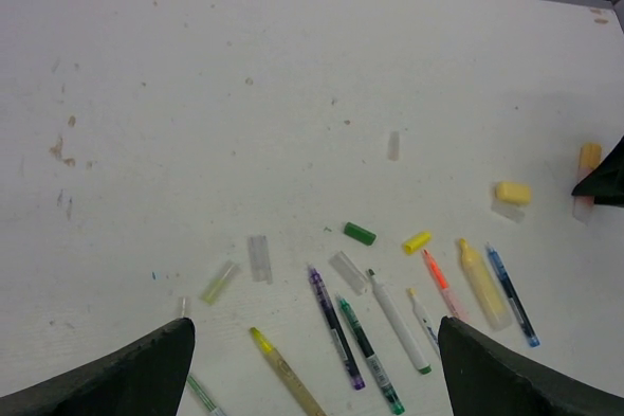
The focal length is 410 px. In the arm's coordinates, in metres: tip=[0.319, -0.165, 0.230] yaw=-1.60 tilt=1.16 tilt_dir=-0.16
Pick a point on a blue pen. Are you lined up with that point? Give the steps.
Blue pen: pixel (494, 258)
Where the gripper would land if lowered straight down: (253, 357)
Gap right in the image ≈ 0.254 m
Gap up in the image ≈ 0.111 m
Image right, in the arm's axes = (cos(yaw), sin(yaw)) = (cos(-1.60), sin(-1.60)) = (-0.029, -1.000)
Image up, in the arm's axes = (-sin(yaw), cos(yaw)) = (1.000, -0.029)
Move = gap right × image right + gap up × image up = 0.254 × (-0.029, -1.000) + 0.111 × (1.000, -0.029) = (0.104, -0.257) m
Target = tip + move = (0.319, -0.165) + (0.104, -0.257) = (0.423, -0.422) m
Length of the move = √(0.104² + (-0.257)²) = 0.277 m
Lined up (within 0.02 m)? 0.277 ≥ 0.02, so no
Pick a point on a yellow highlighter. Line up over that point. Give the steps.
Yellow highlighter: pixel (307, 401)
Where the gripper would land if lowered straight down: (253, 357)
Gap right in the image ≈ 0.046 m
Gap up in the image ≈ -0.035 m
Image right, in the arm's axes = (cos(yaw), sin(yaw)) = (cos(-1.60), sin(-1.60)) = (-0.029, -1.000)
Image up, in the arm's axes = (-sin(yaw), cos(yaw)) = (1.000, -0.029)
Move = gap right × image right + gap up × image up = 0.046 × (-0.029, -1.000) + (-0.035) × (1.000, -0.029) = (-0.036, -0.045) m
Target = tip + move = (0.319, -0.165) + (-0.036, -0.045) = (0.283, -0.210) m
Length of the move = √((-0.036)² + (-0.045)²) = 0.058 m
Lined up before the move (within 0.02 m)? 0.058 ≥ 0.02, so no
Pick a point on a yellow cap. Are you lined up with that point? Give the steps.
Yellow cap: pixel (424, 237)
Where the gripper would land if lowered straight down: (253, 357)
Gap right in the image ≈ 0.164 m
Gap up in the image ≈ 0.124 m
Image right, in the arm's axes = (cos(yaw), sin(yaw)) = (cos(-1.60), sin(-1.60)) = (-0.029, -1.000)
Image up, in the arm's axes = (-sin(yaw), cos(yaw)) = (1.000, -0.029)
Move = gap right × image right + gap up × image up = 0.164 × (-0.029, -1.000) + 0.124 × (1.000, -0.029) = (0.119, -0.168) m
Target = tip + move = (0.319, -0.165) + (0.119, -0.168) = (0.438, -0.333) m
Length of the move = √(0.119² + (-0.168)²) = 0.206 m
Lined up (within 0.02 m)? 0.206 ≥ 0.02, so no
